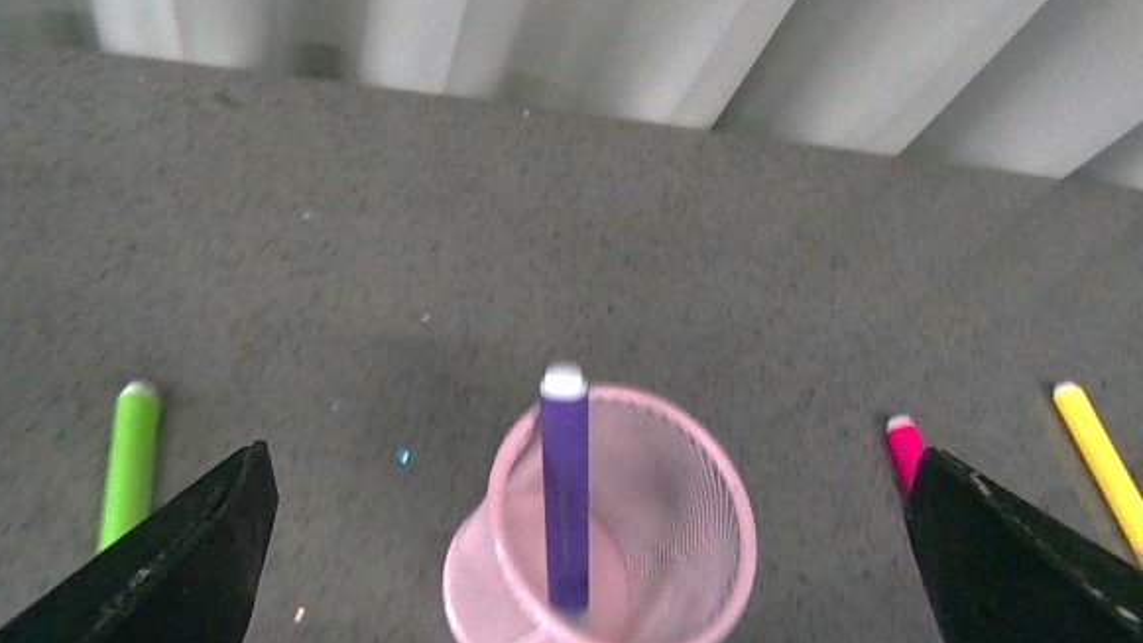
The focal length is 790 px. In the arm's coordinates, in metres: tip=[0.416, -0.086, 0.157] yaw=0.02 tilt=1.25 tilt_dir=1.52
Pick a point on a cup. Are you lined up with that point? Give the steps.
Cup: pixel (673, 539)
Going straight down, the gripper lands: below the picture
Offset right in the picture ≈ 0.096 m
Offset up in the picture ≈ 0.079 m
Picture right, in the arm's axes = (cos(yaw), sin(yaw)) = (cos(0.02), sin(0.02)) = (1.000, 0.020)
Picture up, in the arm's axes = (-sin(yaw), cos(yaw)) = (-0.020, 1.000)
Move = offset right × picture right + offset up × picture up = 0.096 × (1.000, 0.020) + 0.079 × (-0.020, 1.000) = (0.094, 0.081) m
Target = tip + move = (0.416, -0.086) + (0.094, 0.081) = (0.510, -0.005) m
Distance to move = √(0.094² + 0.081²) = 0.124 m
Lined up (within 0.02 m)? 0.124 ≥ 0.02, so no
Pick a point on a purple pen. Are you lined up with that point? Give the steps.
Purple pen: pixel (563, 390)
Going straight down, the gripper lands: below the picture
Offset right in the picture ≈ 0.033 m
Offset up in the picture ≈ 0.091 m
Picture right, in the arm's axes = (cos(yaw), sin(yaw)) = (cos(0.02), sin(0.02)) = (1.000, 0.020)
Picture up, in the arm's axes = (-sin(yaw), cos(yaw)) = (-0.020, 1.000)
Move = offset right × picture right + offset up × picture up = 0.033 × (1.000, 0.020) + 0.091 × (-0.020, 1.000) = (0.031, 0.092) m
Target = tip + move = (0.416, -0.086) + (0.031, 0.092) = (0.447, 0.006) m
Distance to move = √(0.031² + 0.092²) = 0.097 m
Lined up (within 0.02 m)? 0.097 ≥ 0.02, so no
